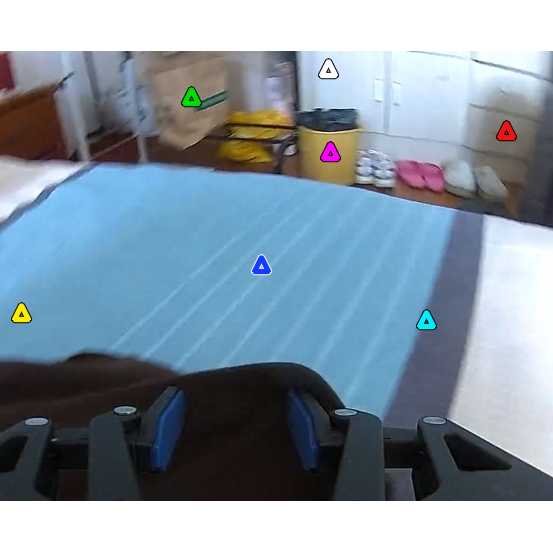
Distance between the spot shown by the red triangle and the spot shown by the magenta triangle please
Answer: 31.3 inches
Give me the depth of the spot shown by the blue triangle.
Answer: 12.6 inches
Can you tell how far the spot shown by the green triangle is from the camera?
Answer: 54.2 inches
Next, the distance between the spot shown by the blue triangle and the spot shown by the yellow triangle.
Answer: 8.0 inches
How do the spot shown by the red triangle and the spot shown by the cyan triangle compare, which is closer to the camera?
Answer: the spot shown by the cyan triangle
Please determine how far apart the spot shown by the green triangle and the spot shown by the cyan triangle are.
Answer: 54.4 inches
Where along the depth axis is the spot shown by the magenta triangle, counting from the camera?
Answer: 52.2 inches
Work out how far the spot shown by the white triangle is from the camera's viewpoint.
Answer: 58.3 inches
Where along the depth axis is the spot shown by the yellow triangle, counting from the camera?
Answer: 11.2 inches
